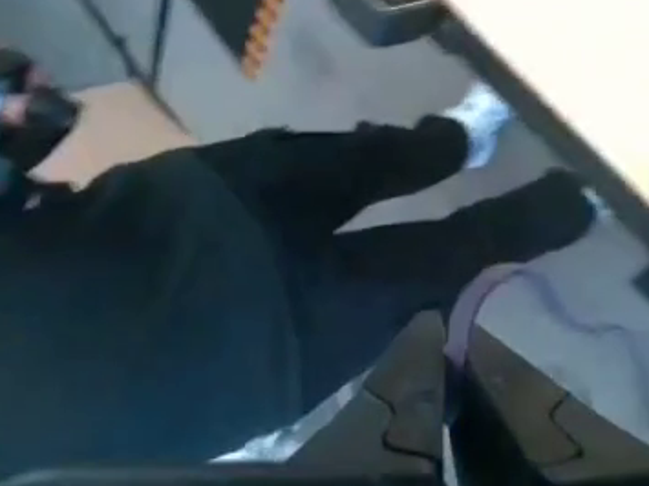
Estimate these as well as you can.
I want to know how far point 244,61 is from the camera. (Unit: centimeters) Answer in JSON.
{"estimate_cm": 195}

Need depth of point 150,143 from the camera. (Unit: centimeters) Answer in JSON.
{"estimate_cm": 237}

camera to point 401,88 distance pls
(Unit: centimeters) Answer in JSON.
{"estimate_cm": 147}

